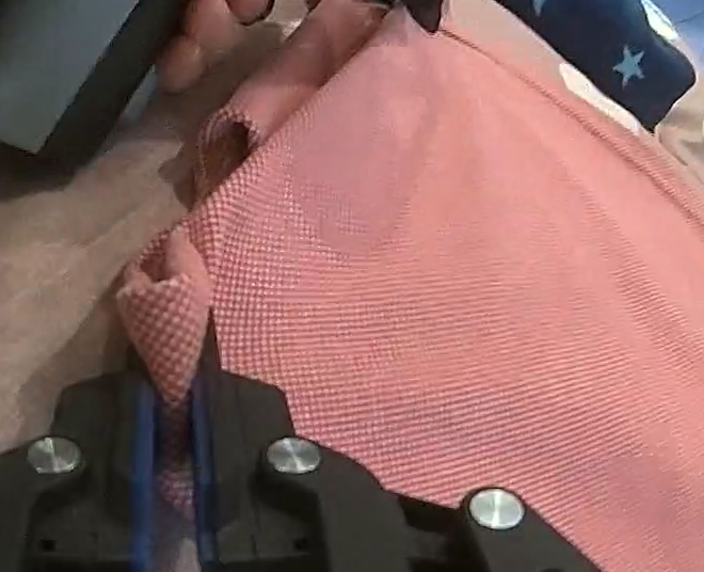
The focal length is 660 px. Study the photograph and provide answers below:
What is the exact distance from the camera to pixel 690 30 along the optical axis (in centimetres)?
88.9

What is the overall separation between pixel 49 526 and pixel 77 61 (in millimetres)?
88

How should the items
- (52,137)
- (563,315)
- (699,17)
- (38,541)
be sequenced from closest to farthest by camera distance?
(38,541) < (52,137) < (563,315) < (699,17)

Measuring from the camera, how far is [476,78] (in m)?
0.25

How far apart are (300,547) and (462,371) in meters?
0.09

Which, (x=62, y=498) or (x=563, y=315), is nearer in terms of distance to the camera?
(x=62, y=498)

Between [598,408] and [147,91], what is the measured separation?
14.8 centimetres

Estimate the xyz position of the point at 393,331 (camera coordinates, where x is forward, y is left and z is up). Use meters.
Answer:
(0.149, -0.010, -0.010)

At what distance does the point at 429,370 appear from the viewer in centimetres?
14.9

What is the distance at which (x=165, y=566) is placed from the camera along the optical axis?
0.339 ft

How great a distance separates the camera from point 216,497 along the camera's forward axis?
0.08 metres

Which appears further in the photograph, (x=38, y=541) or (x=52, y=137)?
(x=52, y=137)

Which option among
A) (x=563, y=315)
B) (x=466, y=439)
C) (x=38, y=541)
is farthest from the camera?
(x=563, y=315)

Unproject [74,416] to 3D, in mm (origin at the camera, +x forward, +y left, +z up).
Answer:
(89, 39, -20)

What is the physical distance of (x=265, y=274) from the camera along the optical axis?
0.13 metres

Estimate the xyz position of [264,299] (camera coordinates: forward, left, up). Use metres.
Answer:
(0.130, 0.017, -0.003)

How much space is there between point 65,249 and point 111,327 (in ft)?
0.06

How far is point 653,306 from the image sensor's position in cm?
22.9

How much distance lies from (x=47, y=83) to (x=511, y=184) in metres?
0.16

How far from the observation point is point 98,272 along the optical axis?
125 millimetres

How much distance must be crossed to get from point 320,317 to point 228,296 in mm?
22

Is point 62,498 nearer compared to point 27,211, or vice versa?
point 62,498

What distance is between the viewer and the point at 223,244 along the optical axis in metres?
0.13
